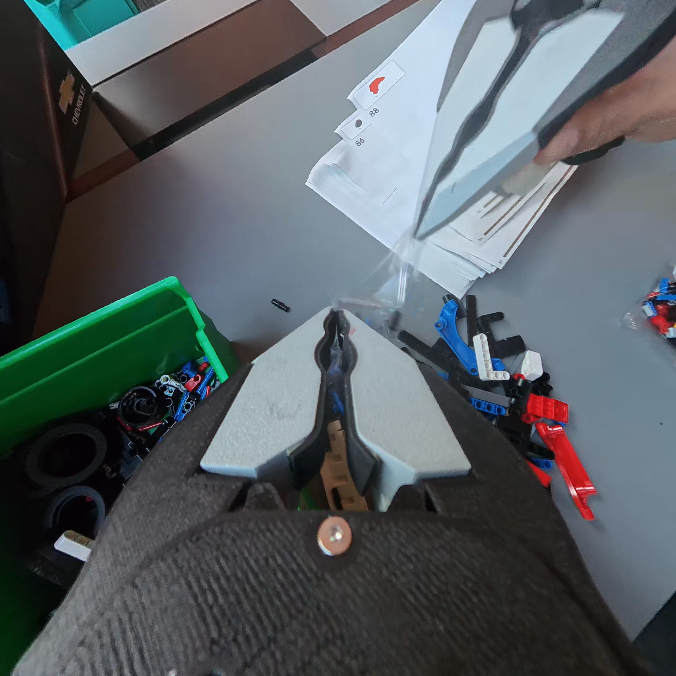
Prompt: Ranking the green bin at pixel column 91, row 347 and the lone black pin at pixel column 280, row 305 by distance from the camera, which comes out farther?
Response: lone black pin

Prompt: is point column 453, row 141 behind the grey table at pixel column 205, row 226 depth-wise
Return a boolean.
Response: false

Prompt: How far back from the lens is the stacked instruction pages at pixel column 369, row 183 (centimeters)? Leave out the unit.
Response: 28.3

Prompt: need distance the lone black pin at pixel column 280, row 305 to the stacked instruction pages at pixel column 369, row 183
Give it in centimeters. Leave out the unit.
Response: 15.3

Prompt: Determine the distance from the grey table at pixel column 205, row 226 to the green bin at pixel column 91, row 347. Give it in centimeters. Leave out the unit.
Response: 15.7

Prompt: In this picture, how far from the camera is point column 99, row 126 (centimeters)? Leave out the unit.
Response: 29.6

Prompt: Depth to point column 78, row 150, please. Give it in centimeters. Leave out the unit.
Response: 28.9

